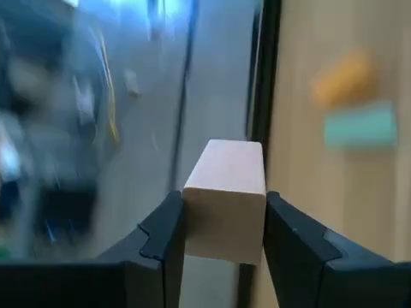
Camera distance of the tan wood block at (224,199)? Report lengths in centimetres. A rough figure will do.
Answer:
The tan wood block at (224,199) sits about 9 centimetres away.
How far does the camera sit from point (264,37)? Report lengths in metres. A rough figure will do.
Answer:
0.41 metres or so.
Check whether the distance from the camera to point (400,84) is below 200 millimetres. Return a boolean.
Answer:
false
